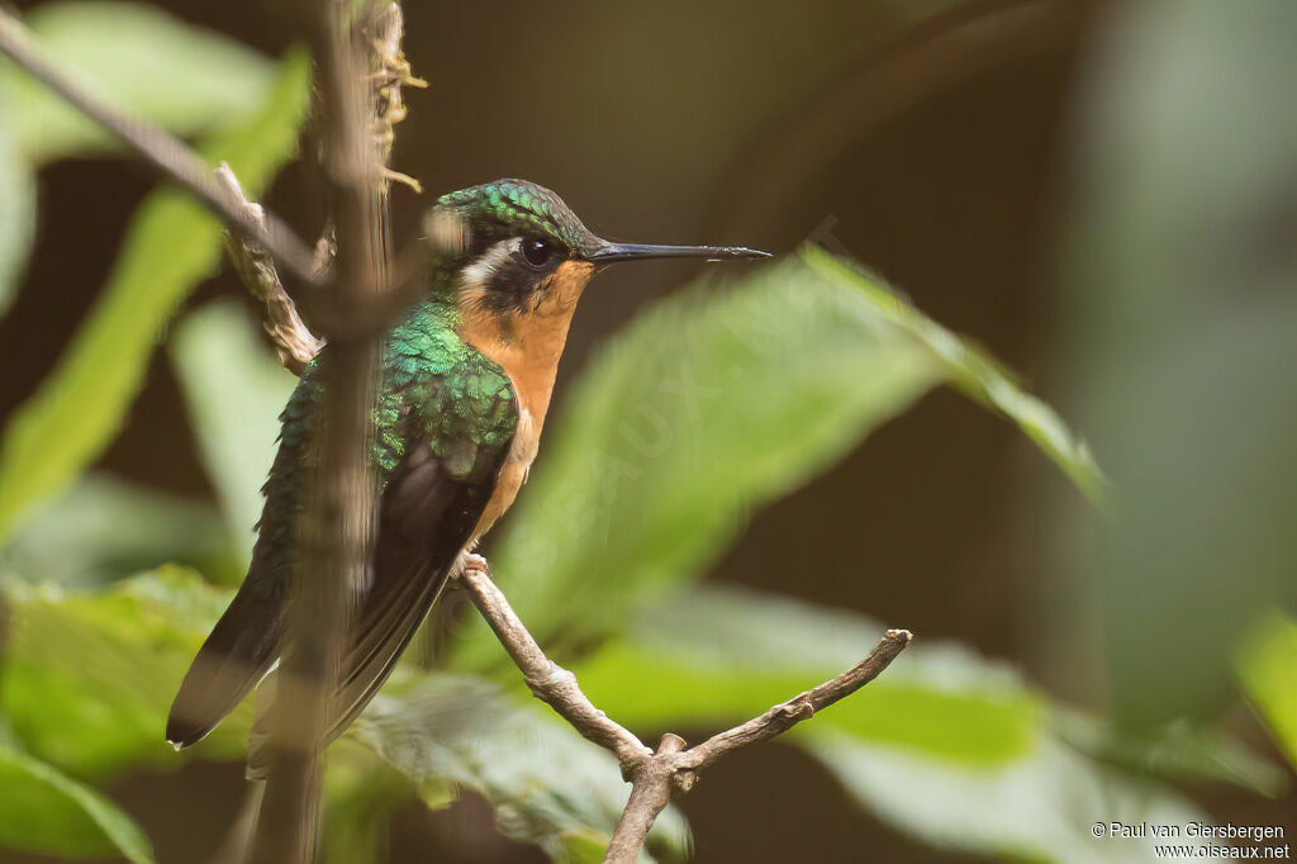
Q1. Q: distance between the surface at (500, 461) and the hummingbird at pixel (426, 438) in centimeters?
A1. 1.1

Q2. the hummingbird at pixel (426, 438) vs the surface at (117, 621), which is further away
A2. surface at (117, 621)

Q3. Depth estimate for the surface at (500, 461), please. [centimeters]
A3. 21.4

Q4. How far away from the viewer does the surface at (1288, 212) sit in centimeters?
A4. 16.4

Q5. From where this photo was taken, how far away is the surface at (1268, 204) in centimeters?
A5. 16.5

